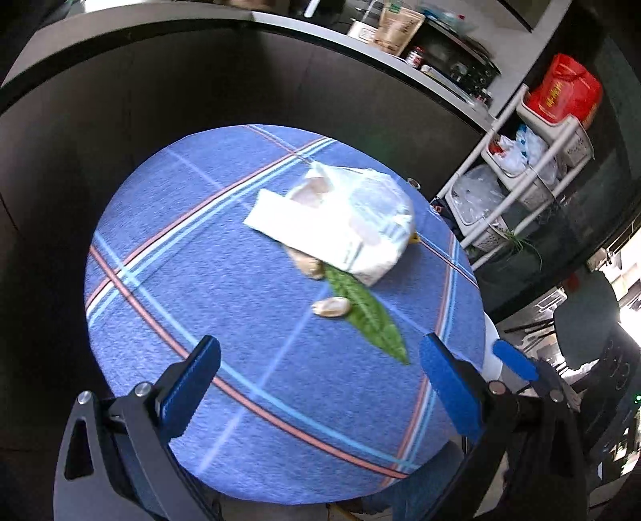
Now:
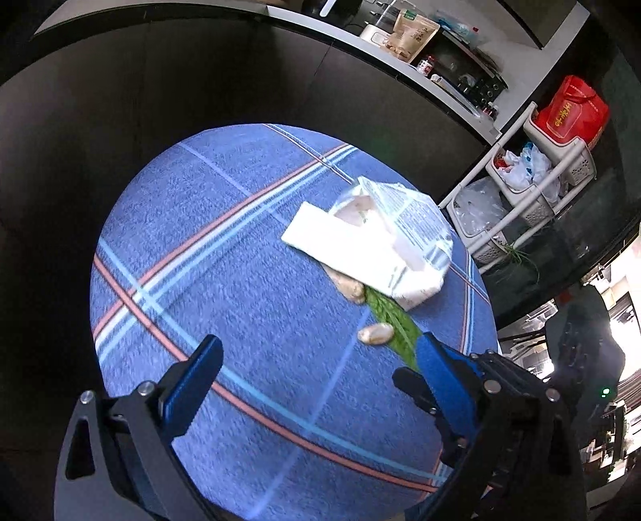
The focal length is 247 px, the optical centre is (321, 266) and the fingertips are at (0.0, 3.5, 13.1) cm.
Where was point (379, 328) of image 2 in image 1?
[333, 301]
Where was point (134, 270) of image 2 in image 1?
[120, 254]
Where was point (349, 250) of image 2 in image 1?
[304, 229]
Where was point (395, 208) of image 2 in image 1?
[347, 186]
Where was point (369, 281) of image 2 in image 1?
[325, 258]
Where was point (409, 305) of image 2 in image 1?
[369, 281]
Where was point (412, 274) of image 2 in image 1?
[369, 249]
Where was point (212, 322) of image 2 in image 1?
[179, 293]
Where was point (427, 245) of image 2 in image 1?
[382, 220]
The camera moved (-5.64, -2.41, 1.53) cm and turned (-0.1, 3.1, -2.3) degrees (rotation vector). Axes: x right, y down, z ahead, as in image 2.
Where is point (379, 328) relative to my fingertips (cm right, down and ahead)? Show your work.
Match in image 1: (333, 301)
Lens distortion: small
With the camera's turn undone = (333, 301) rotated by (0.1, -3.1, 2.3) degrees = (318, 301)
Shift in x = 318 − 379 = -61 px
Pixels from centre = 318 − 321 = -3 px
Depth = (focal length × move right − pixels from centre × move ahead) / shift = (247 × (-5.64) − (-3) × 1.53) / (-61) = (-1393.08 − (-4.59)) / (-61) = -1388.49 / (-61) = 22.8 cm
Right of the camera ≈ 5.6 cm
Down from the camera ≈ 6.0 cm
Offset = (right, down, depth) − fingertips = (5.6, 6.0, 22.8) − (0.0, 3.5, 13.1) = (5.6, 2.5, 9.7) cm
Between the fingers? no
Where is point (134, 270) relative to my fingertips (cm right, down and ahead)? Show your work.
Match in image 1: (120, 254)
Lens distortion: too large to triangulate
Depth by eye ≈ 15.9 cm
Right of the camera ≈ -15.3 cm
Down from the camera ≈ 0.4 cm
Offset = (right, down, depth) − fingertips = (-15.3, 0.4, 15.9) − (0.0, 3.5, 13.1) = (-15.3, -3.1, 2.8) cm
Between the fingers? no
